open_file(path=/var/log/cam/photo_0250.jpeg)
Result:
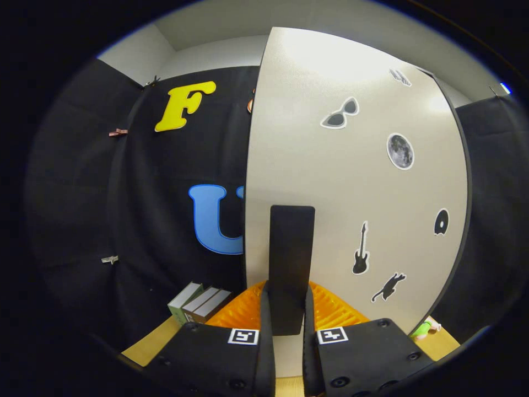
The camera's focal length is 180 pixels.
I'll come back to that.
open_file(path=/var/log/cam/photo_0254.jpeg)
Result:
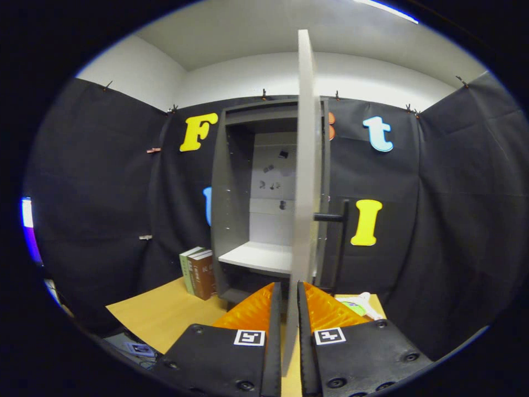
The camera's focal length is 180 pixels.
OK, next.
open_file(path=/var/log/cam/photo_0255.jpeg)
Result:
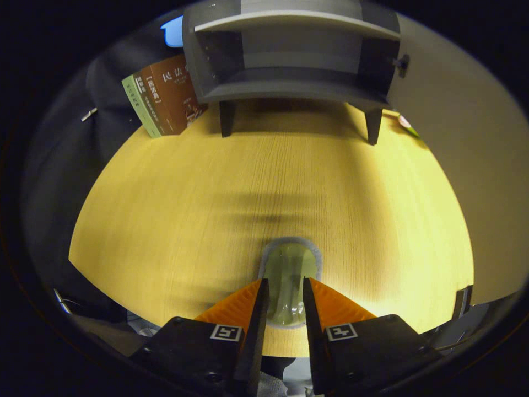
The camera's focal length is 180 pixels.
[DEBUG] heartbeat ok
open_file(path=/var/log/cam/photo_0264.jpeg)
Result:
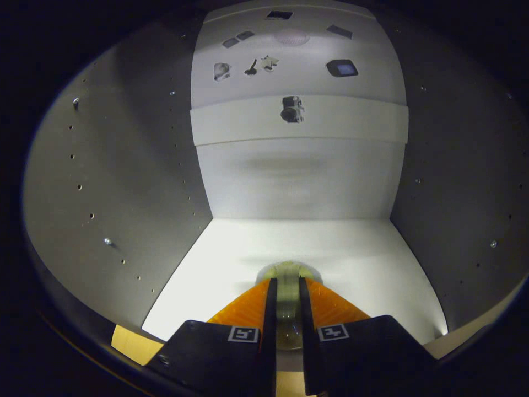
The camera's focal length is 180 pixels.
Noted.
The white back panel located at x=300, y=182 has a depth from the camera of 10.8 inches.
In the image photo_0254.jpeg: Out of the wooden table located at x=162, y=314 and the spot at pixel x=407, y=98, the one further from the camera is the spot at pixel x=407, y=98.
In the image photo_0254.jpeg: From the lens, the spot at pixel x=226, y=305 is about 14.3 inches away.
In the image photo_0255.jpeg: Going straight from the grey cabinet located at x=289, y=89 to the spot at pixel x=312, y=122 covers 3.6 inches.
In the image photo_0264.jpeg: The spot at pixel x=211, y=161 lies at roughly 11.2 inches from the camera.
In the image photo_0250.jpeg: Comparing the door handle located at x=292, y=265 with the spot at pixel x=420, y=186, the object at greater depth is the spot at pixel x=420, y=186.
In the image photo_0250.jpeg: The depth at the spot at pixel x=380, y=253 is 5.9 inches.
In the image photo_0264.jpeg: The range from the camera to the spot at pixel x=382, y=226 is 10.2 inches.
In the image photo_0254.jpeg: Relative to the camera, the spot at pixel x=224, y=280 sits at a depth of 12.8 inches.
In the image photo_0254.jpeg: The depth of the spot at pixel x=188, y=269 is 14.6 inches.
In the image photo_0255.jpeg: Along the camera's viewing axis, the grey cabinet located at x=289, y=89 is 6.5 inches out.
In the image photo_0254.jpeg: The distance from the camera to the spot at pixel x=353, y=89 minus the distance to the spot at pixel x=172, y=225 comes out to -9.0 inches.
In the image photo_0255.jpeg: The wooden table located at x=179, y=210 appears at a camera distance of 7.4 inches.
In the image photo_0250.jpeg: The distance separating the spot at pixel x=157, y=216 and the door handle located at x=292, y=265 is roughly 27.3 inches.
